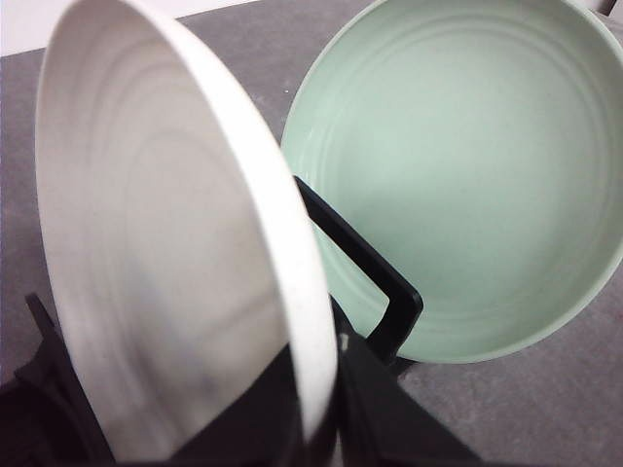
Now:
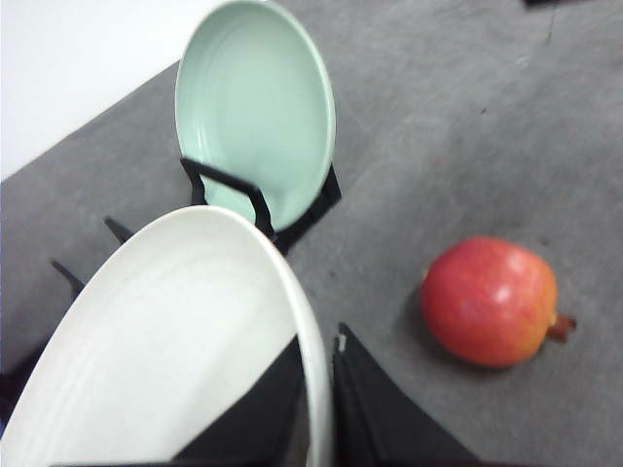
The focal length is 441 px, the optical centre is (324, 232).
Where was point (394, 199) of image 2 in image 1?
[562, 359]
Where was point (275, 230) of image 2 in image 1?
[397, 355]
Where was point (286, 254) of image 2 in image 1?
[391, 386]
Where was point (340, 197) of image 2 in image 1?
hidden
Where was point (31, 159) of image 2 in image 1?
[42, 49]
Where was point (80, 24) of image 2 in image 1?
out of view
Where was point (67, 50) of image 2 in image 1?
out of view
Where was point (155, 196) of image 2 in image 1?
hidden
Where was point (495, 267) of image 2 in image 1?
out of view
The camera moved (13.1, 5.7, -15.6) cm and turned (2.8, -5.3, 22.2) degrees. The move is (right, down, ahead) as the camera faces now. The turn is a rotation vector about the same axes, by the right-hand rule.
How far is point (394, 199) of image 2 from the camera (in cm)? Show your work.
Match in image 1: (562, 359)
Lens distortion: small
Corrected for the turn = (562, 359) rotated by (-2.8, 5.3, -22.2) degrees = (657, 275)
Shift in x = 657 - 394 = 263 px
Pixels from centre = 657 - 324 = 333 px
Depth = (focal length × move right - pixels from centre × move ahead) / shift = (441 × 13.1 - 333 × (-15.6)) / 263 = (5777.1 - (-5194.8)) / 263 = 10971.9 / 263 = 41.7 cm
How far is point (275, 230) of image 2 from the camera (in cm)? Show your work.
Match in image 1: (397, 355)
Lens distortion: small
Corrected for the turn = (397, 355) rotated by (-2.8, 5.3, -22.2) degrees = (487, 335)
Shift in x = 487 - 275 = 212 px
Pixels from centre = 487 - 324 = 163 px
Depth = (focal length × move right - pixels from centre × move ahead) / shift = (441 × 13.1 - 163 × (-15.6)) / 212 = (5777.1 - (-2542.8)) / 212 = 8319.9 / 212 = 39.2 cm
